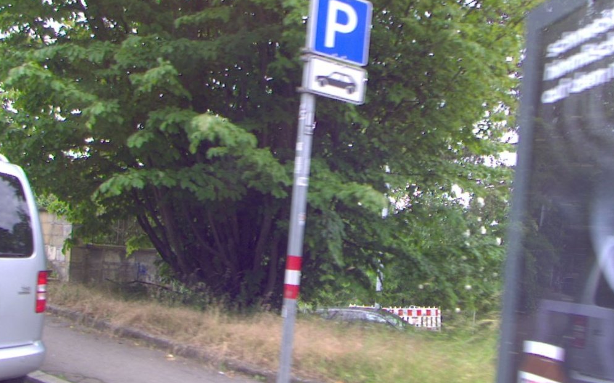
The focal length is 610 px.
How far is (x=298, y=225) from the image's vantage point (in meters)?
8.07

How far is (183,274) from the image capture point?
930 cm

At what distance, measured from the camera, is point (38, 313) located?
4.54 meters

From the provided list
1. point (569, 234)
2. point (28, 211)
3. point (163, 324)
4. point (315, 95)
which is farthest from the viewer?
point (163, 324)

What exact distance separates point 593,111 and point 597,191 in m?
0.29

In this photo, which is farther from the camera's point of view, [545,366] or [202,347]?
[202,347]

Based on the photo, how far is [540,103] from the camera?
270cm

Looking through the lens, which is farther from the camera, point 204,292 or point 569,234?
point 204,292

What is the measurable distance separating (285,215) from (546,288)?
5.84 m

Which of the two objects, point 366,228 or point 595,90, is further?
point 366,228

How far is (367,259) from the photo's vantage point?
32.0ft

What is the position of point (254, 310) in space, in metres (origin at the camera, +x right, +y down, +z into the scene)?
(-0.71, 1.57, 8.18)

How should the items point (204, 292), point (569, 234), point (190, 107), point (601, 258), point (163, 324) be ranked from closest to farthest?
point (601, 258) < point (569, 234) < point (163, 324) < point (190, 107) < point (204, 292)

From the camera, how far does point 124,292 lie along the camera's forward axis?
904 cm

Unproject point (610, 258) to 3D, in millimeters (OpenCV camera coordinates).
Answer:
(1100, 236, 2188)

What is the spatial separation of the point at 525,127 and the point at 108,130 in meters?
5.49

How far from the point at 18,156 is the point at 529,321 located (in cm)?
877

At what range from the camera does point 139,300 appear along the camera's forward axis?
8297 millimetres

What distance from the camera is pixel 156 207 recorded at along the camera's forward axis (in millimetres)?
10101

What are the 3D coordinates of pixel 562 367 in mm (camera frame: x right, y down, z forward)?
(996, 661, 2312)

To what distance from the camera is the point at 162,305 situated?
315 inches

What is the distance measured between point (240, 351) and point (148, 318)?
1.58 meters

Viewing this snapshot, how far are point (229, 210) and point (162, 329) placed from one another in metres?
2.24
